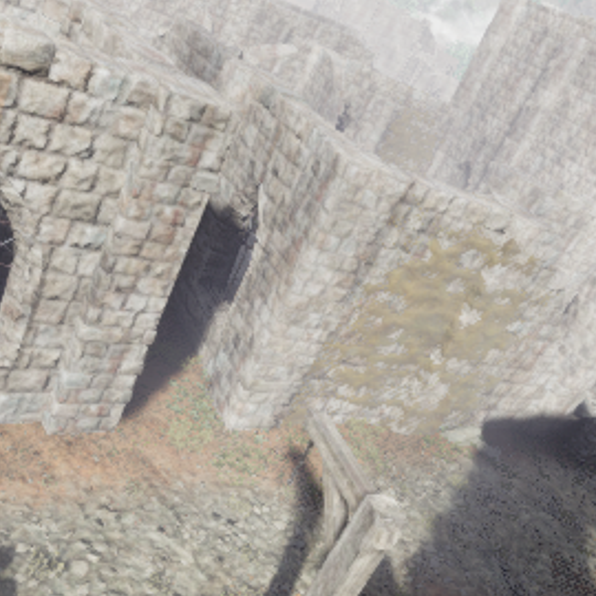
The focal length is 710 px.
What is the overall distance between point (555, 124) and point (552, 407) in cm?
1820

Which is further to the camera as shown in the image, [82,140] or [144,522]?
[144,522]

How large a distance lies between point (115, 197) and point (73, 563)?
5.46 meters

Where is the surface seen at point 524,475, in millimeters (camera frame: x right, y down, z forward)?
(5794, 4580, 18076)

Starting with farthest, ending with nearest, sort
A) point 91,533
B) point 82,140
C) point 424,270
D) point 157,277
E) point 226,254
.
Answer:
point 226,254
point 424,270
point 157,277
point 91,533
point 82,140

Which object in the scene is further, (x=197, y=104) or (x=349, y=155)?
(x=349, y=155)

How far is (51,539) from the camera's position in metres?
10.3

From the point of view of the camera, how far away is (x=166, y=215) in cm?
1101

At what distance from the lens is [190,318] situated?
17.4m

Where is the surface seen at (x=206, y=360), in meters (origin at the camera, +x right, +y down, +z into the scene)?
(-2.16, 1.49, 16.44)

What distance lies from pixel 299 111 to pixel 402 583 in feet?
30.9

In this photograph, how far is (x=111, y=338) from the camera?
38.7 ft

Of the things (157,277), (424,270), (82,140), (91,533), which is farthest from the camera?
(424,270)

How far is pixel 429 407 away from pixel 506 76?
24734mm

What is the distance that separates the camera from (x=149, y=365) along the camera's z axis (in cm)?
1566

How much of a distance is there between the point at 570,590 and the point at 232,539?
7398 mm

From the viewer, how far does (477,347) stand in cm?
1671

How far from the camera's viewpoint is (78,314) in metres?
11.6

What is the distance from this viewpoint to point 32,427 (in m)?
12.3

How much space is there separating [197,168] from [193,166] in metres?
0.09

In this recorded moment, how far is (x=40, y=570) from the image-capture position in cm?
973

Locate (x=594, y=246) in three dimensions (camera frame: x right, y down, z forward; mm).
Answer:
(10469, -1804, 25234)

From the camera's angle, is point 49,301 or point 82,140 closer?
point 82,140
